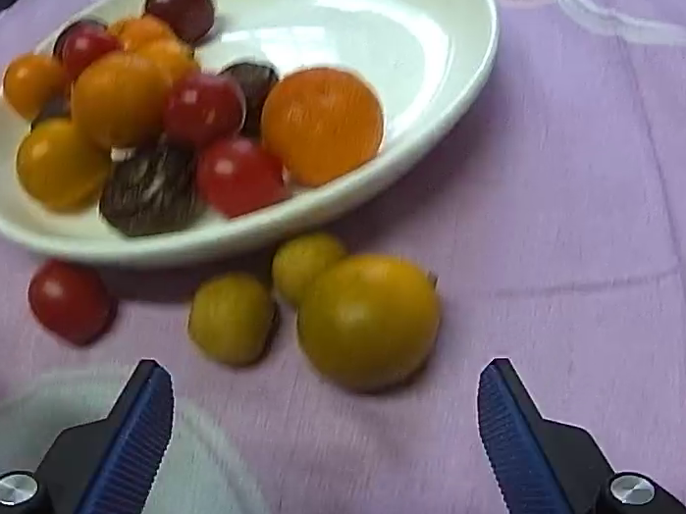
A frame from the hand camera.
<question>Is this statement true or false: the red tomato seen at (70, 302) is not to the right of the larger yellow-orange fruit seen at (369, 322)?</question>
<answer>True</answer>
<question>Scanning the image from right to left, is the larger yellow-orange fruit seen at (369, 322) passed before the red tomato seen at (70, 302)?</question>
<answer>Yes</answer>
